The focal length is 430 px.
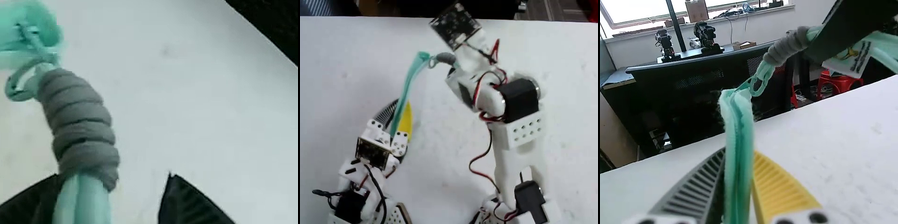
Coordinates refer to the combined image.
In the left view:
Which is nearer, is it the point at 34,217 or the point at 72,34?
the point at 34,217

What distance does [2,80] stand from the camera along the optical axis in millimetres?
356

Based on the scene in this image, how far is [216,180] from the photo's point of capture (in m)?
0.399

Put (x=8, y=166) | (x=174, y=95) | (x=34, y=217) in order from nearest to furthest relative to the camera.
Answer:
(x=34, y=217)
(x=8, y=166)
(x=174, y=95)

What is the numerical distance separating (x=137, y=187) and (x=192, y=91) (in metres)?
0.110

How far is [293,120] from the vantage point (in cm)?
45.0

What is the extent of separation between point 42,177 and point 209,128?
0.162 metres

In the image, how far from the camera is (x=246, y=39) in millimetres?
463

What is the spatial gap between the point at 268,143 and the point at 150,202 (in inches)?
5.36

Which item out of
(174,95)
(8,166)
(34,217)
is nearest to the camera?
(34,217)

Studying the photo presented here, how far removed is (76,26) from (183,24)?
0.110 meters

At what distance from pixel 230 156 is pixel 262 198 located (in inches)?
1.87

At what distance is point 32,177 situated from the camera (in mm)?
340

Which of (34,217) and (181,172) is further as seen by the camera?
(181,172)

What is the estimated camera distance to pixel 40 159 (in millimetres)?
347

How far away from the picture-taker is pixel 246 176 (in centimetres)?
41.1

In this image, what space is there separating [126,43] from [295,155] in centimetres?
19.5

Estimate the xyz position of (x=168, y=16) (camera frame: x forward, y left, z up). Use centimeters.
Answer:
(43.8, -1.9, 9.5)

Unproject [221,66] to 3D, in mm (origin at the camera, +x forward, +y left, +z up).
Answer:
(441, -71, 45)

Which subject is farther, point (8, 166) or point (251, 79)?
point (251, 79)

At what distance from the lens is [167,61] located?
42.1 centimetres

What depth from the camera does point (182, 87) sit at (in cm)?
41.8

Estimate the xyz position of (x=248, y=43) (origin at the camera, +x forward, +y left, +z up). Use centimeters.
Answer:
(46.3, -10.1, 7.0)
